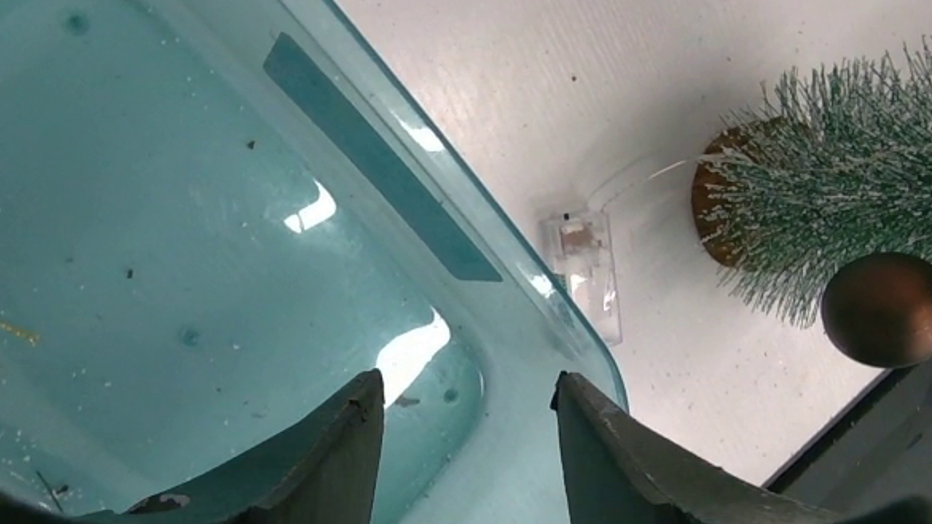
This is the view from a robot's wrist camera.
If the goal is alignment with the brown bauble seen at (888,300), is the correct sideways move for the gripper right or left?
right

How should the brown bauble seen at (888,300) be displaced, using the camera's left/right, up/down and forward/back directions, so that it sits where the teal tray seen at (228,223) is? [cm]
left 27.0 centimetres, up 3.5 centimetres, forward 4.1 centimetres

